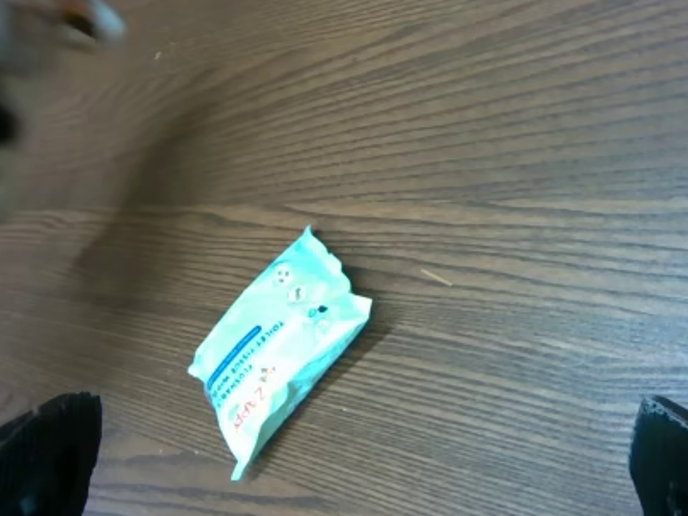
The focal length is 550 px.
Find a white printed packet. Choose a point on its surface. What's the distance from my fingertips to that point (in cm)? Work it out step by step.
Where the fingertips would meet: at (360, 425), depth ≈ 9.5 cm
White printed packet: at (289, 326), depth ≈ 29.9 cm
Ahead = object depth - fingertip depth = 29.9 - 9.5 = 20.4 cm
Right of the fingertips ≈ -3.9 cm
Down from the fingertips ≈ 2.1 cm
Total distance = √(ahead² + right² + down²) = √(20.4² + (-3.9)² + 2.1²) = 20.9 cm
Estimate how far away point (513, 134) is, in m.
0.296
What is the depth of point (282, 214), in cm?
36.4
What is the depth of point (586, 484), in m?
0.231
